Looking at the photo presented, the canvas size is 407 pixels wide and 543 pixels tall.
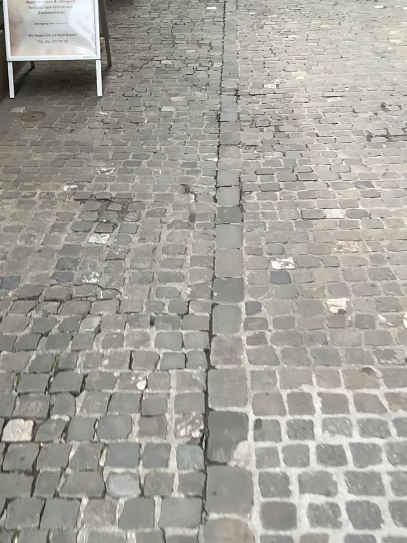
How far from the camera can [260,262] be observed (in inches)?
113

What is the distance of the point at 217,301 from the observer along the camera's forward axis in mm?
2638

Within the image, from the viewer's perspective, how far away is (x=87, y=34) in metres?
4.63

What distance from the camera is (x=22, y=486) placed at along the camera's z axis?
191cm

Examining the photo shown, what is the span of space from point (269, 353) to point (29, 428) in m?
0.82

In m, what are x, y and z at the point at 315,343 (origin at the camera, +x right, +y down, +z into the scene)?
(0.38, 0.25, 2.41)

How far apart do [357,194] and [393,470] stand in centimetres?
170

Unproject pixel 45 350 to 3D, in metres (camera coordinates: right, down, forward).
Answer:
(-0.55, 0.27, 2.40)

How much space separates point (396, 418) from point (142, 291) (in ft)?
3.50

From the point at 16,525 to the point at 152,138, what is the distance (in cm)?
261

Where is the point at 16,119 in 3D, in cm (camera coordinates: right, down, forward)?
(-120, -97, 433)

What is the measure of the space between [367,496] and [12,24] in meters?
4.04

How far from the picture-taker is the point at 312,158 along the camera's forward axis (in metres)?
3.73

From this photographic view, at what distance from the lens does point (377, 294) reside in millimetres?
2636

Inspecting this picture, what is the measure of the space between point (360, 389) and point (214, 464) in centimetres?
54

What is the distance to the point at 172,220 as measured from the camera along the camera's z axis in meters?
3.19

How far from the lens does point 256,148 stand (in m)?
3.86

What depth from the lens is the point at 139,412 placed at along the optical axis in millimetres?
2143
